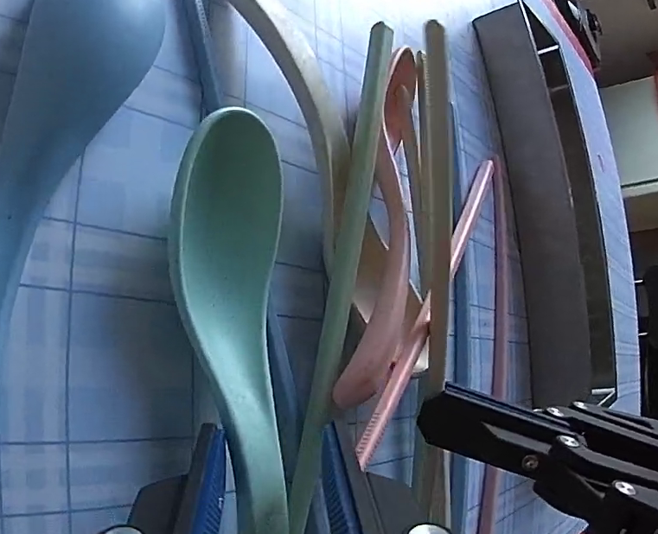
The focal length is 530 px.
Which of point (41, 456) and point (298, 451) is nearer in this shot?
point (41, 456)

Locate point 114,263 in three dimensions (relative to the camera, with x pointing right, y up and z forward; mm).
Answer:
(-51, 1, 120)

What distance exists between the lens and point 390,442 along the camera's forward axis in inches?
7.56

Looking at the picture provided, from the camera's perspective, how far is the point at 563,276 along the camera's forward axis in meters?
0.300

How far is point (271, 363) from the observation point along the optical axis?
15.1 centimetres

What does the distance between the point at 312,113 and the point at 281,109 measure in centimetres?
2.2

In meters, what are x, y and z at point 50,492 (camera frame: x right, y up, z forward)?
(-0.060, -0.049, 0.097)

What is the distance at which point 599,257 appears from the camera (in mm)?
364

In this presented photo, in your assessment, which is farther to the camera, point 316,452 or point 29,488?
point 316,452

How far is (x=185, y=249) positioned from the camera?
120 millimetres

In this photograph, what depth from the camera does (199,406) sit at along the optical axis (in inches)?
5.21

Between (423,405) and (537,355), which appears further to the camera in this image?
(537,355)

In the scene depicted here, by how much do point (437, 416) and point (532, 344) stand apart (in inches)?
6.81

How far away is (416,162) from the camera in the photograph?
0.699ft

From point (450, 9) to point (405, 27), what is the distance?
0.081 meters

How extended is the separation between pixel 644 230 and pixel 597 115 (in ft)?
5.734

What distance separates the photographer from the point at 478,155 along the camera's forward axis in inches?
11.73

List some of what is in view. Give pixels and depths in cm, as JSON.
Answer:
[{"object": "green chopstick", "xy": [334, 308], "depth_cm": 15.1}, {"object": "blue spoon", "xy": [32, 206], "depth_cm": 10.2}]
